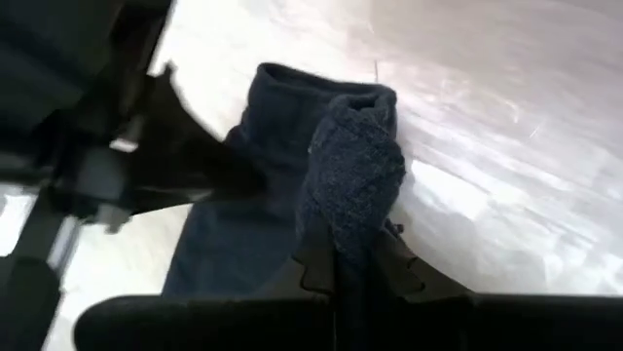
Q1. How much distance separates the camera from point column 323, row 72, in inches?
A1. About 9.1 in.

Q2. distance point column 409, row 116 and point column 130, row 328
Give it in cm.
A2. About 19.5 cm.

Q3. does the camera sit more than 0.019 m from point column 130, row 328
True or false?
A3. True.

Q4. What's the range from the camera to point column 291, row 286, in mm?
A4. About 61 mm.

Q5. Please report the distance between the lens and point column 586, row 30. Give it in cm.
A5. About 17.6 cm.

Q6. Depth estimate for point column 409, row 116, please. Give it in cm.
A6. About 20.3 cm.

